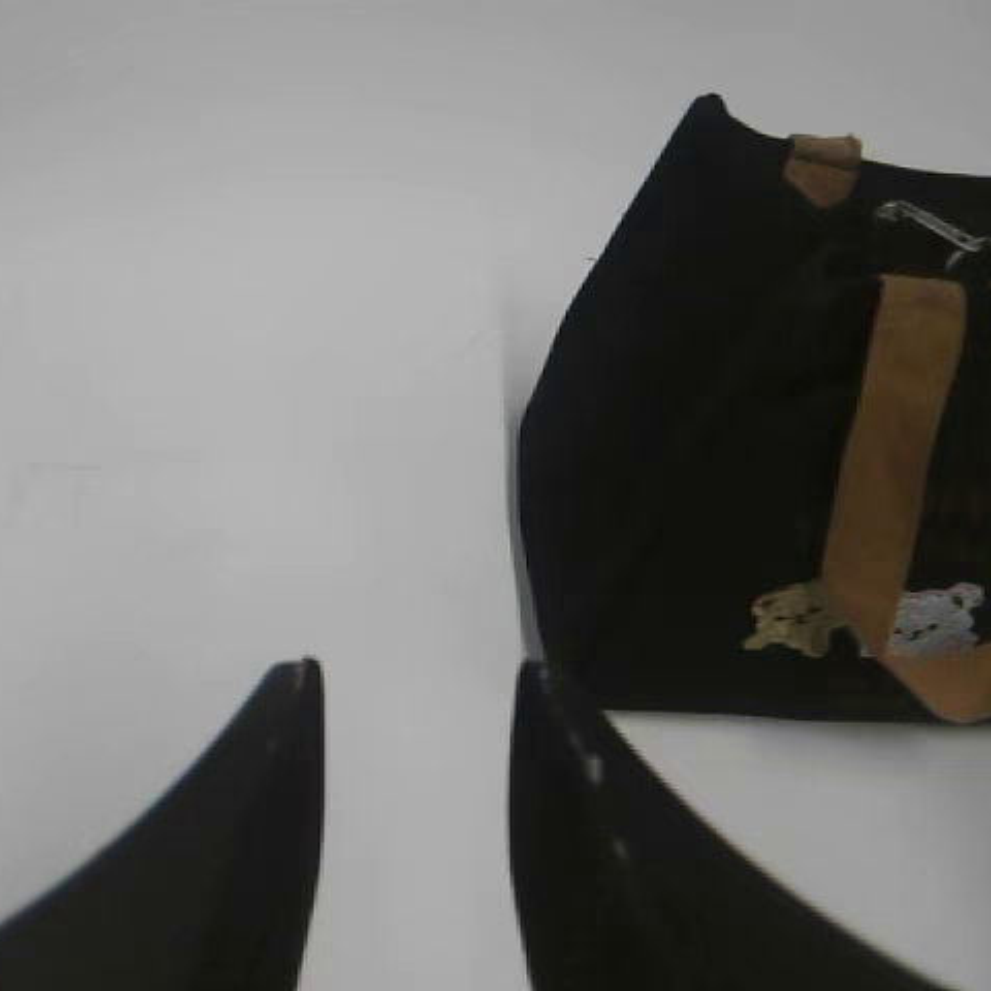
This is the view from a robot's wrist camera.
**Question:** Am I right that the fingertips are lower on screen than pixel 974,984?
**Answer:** No

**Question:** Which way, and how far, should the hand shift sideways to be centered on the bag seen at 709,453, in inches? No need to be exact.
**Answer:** 4in to the right

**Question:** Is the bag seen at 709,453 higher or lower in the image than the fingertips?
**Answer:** Higher

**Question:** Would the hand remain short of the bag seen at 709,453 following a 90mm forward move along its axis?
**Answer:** Yes

